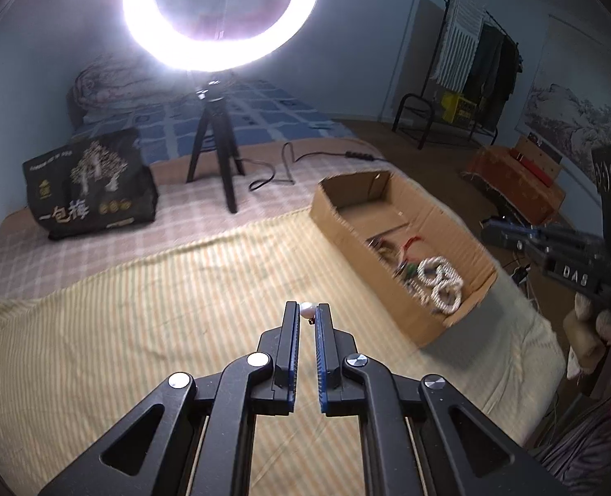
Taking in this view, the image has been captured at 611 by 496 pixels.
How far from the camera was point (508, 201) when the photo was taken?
4.119ft

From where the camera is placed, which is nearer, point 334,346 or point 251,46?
point 334,346

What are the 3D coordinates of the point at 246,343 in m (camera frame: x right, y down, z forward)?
(-0.060, 0.098, 0.245)

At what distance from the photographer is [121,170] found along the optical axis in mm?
274

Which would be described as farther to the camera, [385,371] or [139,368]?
[139,368]

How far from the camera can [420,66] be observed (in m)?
1.724

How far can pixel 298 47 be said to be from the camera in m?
1.319

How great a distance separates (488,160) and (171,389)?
6.128 ft

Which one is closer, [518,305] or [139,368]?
[139,368]

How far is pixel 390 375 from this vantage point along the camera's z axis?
0.070 meters

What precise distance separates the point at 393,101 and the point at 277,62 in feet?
3.834

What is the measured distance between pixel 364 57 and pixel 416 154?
0.891 m

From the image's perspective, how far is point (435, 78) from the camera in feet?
4.671

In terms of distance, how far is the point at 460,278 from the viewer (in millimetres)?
352

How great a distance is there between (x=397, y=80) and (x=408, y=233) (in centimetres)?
210.8

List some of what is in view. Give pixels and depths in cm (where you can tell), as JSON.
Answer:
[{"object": "necklace", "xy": [440, 282]}, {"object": "black tripod", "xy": [225, 157], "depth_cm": 35.5}, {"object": "striped cloth", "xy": [139, 315], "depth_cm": 23.8}, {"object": "black printed bag", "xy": [90, 188], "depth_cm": 26.2}, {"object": "box", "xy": [346, 233], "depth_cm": 30.7}, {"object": "white pearl earring", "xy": [306, 310], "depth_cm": 12.4}]

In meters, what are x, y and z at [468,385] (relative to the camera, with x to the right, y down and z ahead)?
(0.202, 0.170, 0.233)

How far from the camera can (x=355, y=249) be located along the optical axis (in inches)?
11.99
